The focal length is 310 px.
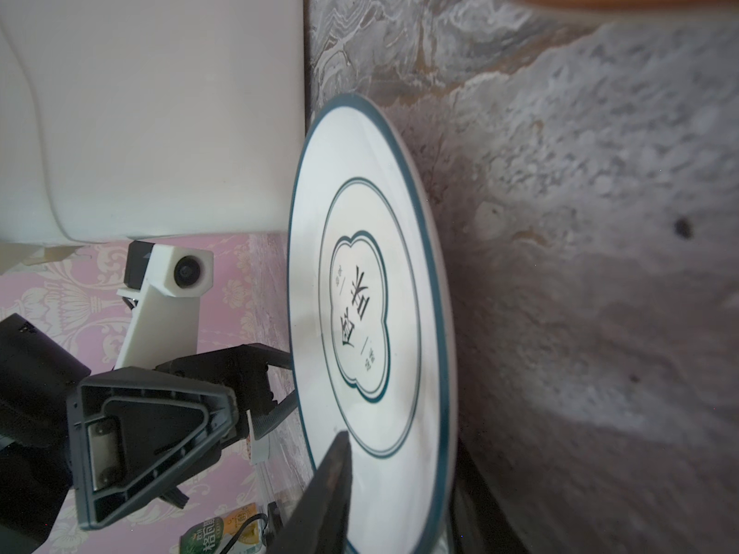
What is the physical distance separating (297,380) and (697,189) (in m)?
0.207

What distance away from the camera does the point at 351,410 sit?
161mm

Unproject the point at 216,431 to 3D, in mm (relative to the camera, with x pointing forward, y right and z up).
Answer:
(156, -72, -69)

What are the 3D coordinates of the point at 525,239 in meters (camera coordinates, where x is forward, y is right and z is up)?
(0.074, 0.039, 0.009)

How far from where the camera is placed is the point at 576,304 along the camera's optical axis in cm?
6.4

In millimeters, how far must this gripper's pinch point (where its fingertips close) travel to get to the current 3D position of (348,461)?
14

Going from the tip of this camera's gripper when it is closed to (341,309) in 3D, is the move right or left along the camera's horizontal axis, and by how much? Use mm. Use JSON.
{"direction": "left", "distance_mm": 22}

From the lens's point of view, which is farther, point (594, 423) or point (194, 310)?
point (194, 310)

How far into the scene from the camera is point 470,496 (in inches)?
2.76

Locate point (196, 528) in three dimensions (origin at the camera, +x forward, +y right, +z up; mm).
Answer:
(511, -266, -364)

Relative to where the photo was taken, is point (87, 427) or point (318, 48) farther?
point (318, 48)

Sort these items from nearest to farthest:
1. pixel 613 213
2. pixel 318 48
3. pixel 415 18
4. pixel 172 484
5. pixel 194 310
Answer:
1. pixel 613 213
2. pixel 415 18
3. pixel 172 484
4. pixel 318 48
5. pixel 194 310

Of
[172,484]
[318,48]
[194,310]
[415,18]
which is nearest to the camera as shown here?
[415,18]

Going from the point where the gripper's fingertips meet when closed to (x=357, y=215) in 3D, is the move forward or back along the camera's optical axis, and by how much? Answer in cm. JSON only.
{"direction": "forward", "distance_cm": 4.7}

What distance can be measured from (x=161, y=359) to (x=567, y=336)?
24.5cm

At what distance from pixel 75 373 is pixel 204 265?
4.40 inches

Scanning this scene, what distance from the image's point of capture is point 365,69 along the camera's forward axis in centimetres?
14.4

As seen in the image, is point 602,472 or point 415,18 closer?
point 602,472

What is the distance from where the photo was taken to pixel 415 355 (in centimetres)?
10.8

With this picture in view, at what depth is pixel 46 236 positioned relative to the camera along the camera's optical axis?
0.564 feet

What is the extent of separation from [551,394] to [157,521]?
0.761 meters

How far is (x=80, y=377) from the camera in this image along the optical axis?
9.15 inches

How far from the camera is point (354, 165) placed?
13.5 cm

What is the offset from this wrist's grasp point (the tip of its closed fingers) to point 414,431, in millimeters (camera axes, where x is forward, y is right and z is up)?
(15, 9, -2)

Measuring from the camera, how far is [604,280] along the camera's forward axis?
0.192 feet

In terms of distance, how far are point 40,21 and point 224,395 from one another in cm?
17.8

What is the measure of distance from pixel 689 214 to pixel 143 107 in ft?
0.735
